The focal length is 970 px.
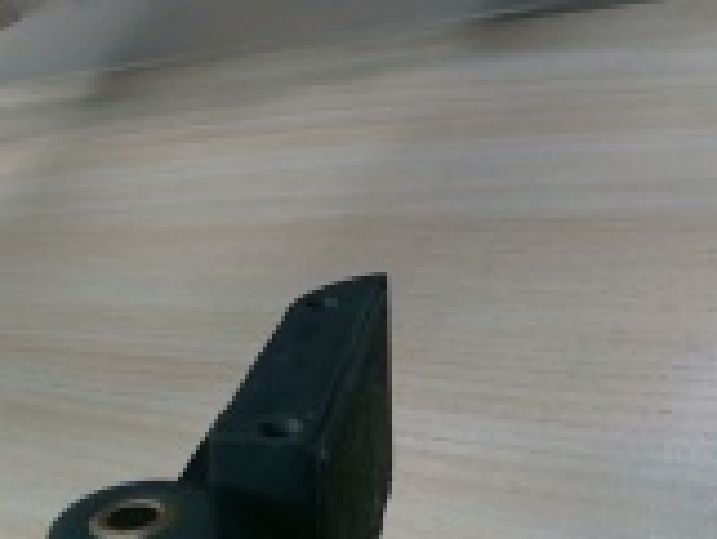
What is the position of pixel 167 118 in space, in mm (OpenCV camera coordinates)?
(-55, -45, 299)

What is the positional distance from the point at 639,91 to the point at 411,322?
0.067 meters

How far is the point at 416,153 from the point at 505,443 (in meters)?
0.082

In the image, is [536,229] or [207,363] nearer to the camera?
[536,229]

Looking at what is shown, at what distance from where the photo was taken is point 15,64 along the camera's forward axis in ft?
1.152

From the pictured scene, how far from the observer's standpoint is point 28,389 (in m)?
0.261

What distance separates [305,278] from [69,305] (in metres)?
0.082

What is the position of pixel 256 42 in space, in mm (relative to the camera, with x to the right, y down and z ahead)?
(-28, -65, 287)

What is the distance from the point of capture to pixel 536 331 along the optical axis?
178 mm

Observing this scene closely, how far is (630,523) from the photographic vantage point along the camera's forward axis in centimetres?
14.6

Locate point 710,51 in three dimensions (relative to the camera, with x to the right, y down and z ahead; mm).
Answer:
(72, -45, 191)

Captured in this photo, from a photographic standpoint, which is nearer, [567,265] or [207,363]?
[567,265]

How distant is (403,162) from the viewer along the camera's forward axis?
0.743 feet

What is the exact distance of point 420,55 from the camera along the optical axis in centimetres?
24.5

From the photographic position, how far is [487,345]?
0.183m

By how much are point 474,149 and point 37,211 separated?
0.507 feet

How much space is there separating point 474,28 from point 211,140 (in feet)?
0.270

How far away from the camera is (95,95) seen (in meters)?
0.333

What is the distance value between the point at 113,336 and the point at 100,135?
88 millimetres

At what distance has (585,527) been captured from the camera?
151 millimetres
